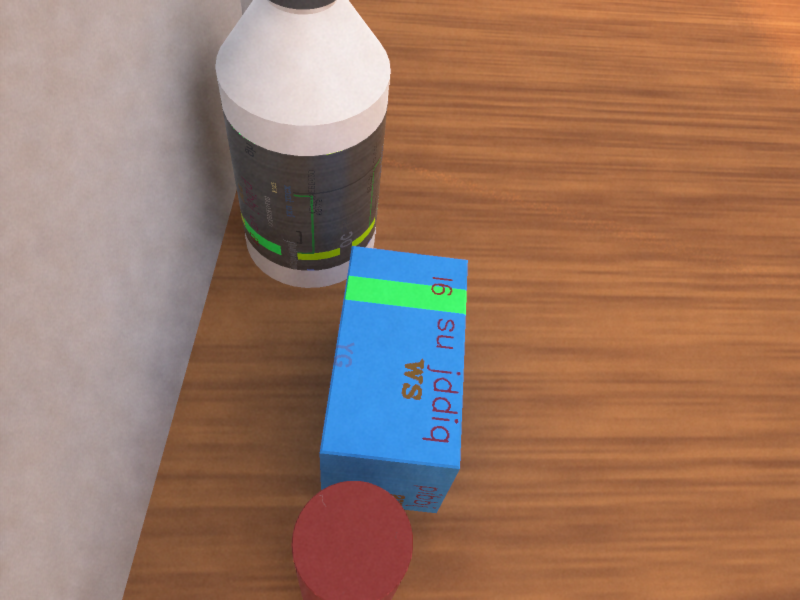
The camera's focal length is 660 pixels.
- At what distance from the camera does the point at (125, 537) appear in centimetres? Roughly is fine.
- 24 centimeters
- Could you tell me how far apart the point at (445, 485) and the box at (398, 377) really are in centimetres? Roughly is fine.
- 4 centimeters
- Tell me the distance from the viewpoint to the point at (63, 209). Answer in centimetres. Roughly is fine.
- 17 centimeters
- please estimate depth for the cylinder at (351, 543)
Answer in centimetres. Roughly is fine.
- 19 centimeters
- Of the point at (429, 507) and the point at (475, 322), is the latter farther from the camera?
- yes
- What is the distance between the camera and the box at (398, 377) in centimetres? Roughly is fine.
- 24 centimeters
